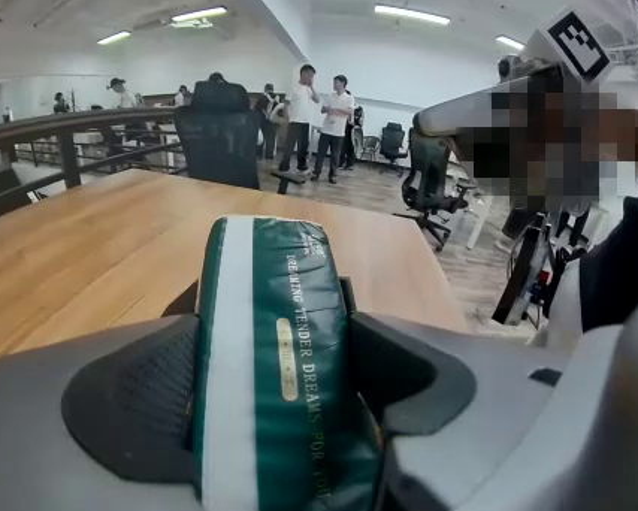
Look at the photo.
> how far away is pixel 253,84 from the camera in this shot
[A] 8.1 feet [B] 12.3 feet
[B]
> Which is the more distant of pixel 384,102 and pixel 447,313?
[A] pixel 447,313 [B] pixel 384,102
[B]
> Need to know if pixel 166,292 is further from the camera than pixel 238,30.
[A] Yes [B] No
[B]
> Depth of pixel 440,79 from the viewer?
[A] 11.8 feet [B] 6.8 feet
[A]
